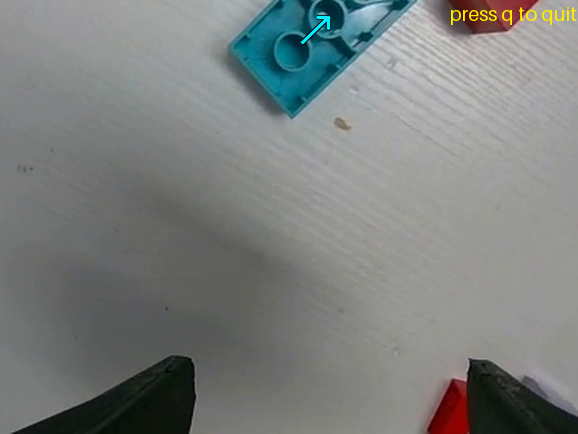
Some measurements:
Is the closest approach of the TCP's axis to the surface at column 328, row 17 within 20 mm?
no
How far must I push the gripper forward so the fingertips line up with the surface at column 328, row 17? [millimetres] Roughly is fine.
123 mm
